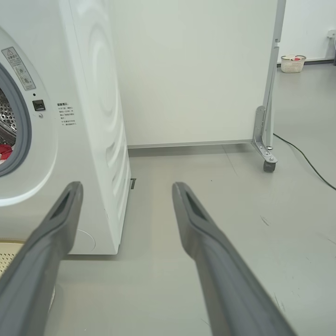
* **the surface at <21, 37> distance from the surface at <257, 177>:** 89 centimetres.
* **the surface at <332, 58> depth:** 250 centimetres.
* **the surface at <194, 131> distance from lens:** 104 centimetres.
